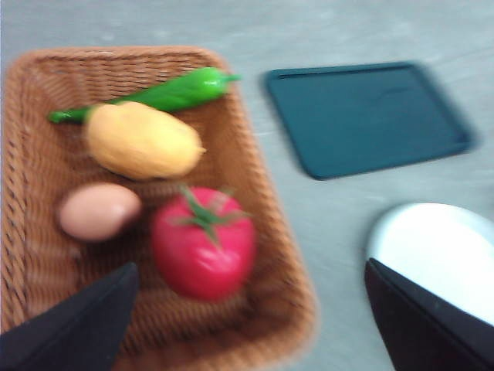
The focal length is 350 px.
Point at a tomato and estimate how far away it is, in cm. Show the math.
Pixel: (203, 237)
Endpoints: (203, 188), (203, 299)
Size in the image = 299 − 188 = 111 px
Physical size ≈ 8.1 cm
Distance from the camera = focal length × physical size ÷ size in the image = 350 × 8.1 ÷ 111 = 25.5 cm
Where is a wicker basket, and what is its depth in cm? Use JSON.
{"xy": [256, 328], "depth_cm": 26.6}
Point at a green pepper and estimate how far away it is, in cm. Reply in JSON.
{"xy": [204, 84], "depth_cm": 32.1}
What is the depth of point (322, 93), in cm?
45.6
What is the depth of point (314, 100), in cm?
44.6
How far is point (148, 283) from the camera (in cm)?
28.6
